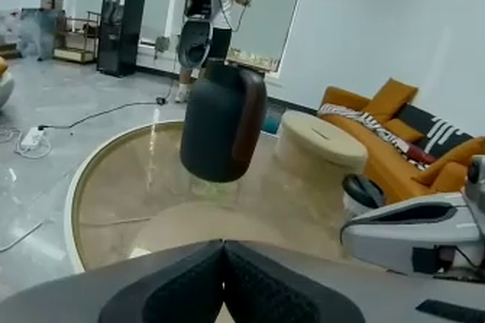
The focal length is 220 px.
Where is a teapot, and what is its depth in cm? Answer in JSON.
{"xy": [222, 122], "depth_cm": 31.4}
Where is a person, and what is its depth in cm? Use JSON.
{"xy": [217, 3], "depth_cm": 171.9}
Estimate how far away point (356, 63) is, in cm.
266.1
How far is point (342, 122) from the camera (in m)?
1.627
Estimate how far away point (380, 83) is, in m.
2.158
